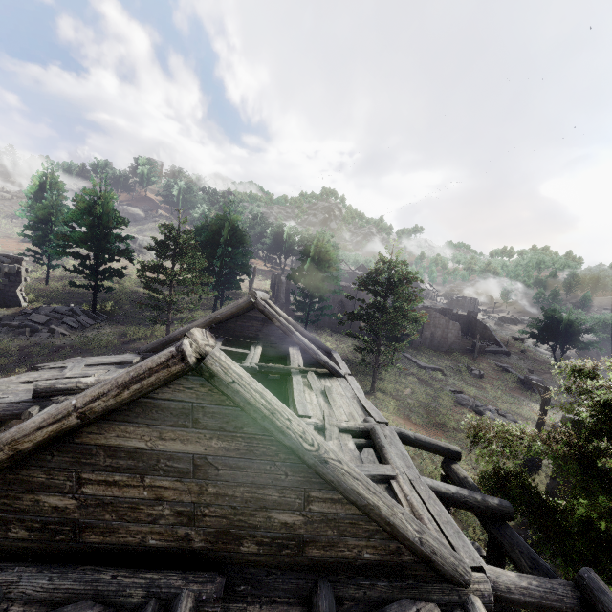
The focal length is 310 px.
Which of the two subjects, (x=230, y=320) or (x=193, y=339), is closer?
(x=193, y=339)

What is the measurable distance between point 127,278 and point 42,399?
120 ft

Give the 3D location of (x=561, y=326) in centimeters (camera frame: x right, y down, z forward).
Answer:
(3406, 274, 4075)

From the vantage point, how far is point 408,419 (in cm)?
2078

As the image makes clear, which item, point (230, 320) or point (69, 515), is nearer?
point (69, 515)

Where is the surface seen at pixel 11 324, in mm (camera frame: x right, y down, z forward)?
(-20750, 1316, 21594)

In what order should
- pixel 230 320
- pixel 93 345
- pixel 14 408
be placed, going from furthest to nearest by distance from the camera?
pixel 93 345 > pixel 230 320 > pixel 14 408

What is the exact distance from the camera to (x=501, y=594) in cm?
475

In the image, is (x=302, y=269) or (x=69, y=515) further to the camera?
(x=302, y=269)

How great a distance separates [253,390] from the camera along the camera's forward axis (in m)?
4.00

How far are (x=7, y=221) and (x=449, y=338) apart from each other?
286ft

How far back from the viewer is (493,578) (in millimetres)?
4859

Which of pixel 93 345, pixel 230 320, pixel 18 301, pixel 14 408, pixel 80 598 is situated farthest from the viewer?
pixel 18 301

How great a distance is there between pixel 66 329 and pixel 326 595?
25850 mm

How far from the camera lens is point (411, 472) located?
7.23 m

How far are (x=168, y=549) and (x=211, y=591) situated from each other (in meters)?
0.79

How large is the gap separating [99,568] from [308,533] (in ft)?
8.99

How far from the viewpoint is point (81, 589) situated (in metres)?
3.77

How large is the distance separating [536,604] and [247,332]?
15173 millimetres

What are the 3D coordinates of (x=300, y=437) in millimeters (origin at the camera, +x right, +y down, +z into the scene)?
(-70, 1756, 4086)

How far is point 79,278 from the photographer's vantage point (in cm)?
3562

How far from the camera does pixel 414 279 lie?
21984mm

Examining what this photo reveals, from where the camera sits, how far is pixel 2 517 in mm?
3949
